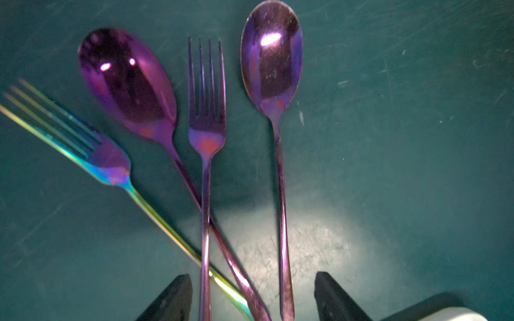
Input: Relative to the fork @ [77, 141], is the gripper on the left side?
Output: No.
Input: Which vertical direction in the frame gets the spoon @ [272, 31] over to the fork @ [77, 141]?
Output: Down.
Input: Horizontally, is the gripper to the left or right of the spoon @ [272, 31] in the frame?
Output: Left.
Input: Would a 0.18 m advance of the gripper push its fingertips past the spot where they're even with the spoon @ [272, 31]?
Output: Yes.
